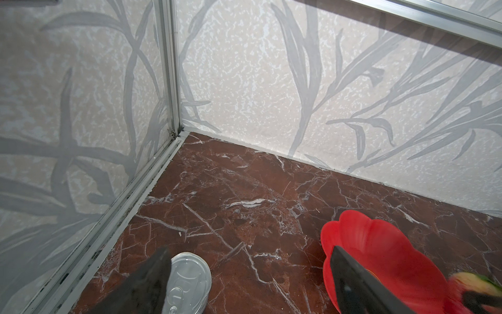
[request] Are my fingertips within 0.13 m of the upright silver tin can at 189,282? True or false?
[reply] False.
